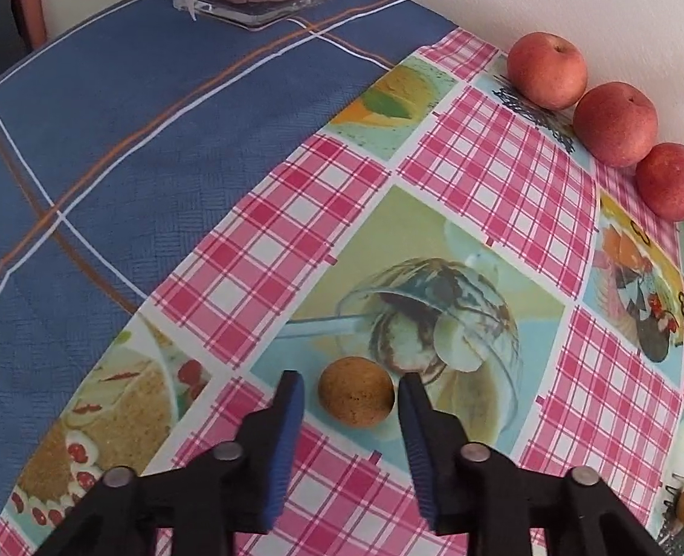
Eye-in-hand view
[request] which one is more distant point column 493, row 36 or point column 600, row 190
Reply in plain English.
[reply] Point column 493, row 36 is further away.
[request] Tell me how far into the scene point column 203, row 199 sits, measured from the camera. Reply in plain English.
[reply] Maybe 16 cm.
[request] depth of point column 541, row 321
Reply in plain English.
[reply] It's roughly 17 cm from the lens.
[request] How far does point column 209, row 28 lie from the point of view of this shot? Reply in plain English.
[reply] I'd estimate 23 cm.
[request] How far is point column 278, row 439 from where the picture was taken? Reply in plain English.
[reply] Estimated at 8 cm.
[request] What's the distance from my viewpoint to point column 281, row 541? Reply in plain English.
[reply] 11 cm.
